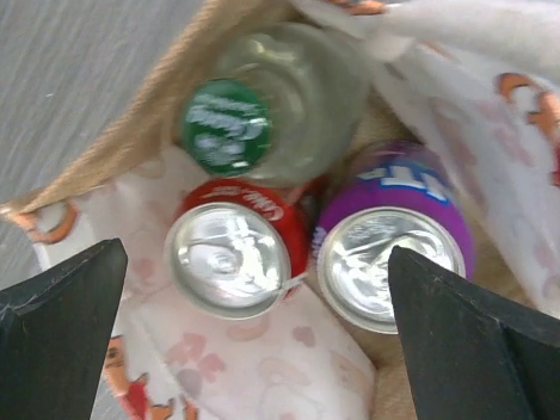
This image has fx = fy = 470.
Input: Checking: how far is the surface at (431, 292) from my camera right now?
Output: 11.5 cm
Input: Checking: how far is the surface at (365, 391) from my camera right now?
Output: 28.0 cm
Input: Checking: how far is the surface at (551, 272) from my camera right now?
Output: 16.2 cm
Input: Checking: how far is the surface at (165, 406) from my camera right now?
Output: 20.8 cm
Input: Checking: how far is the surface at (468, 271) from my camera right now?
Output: 18.6 cm
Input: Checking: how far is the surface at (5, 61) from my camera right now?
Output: 32.2 cm
